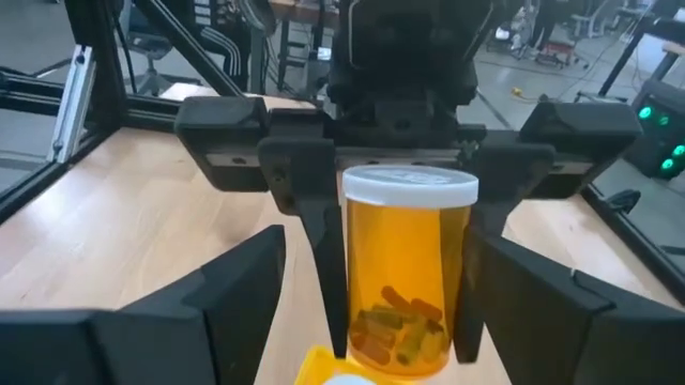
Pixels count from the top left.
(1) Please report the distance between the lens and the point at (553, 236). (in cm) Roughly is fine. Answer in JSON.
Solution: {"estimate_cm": 45}
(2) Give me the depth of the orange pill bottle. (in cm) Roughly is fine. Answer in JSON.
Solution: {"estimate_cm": 10}
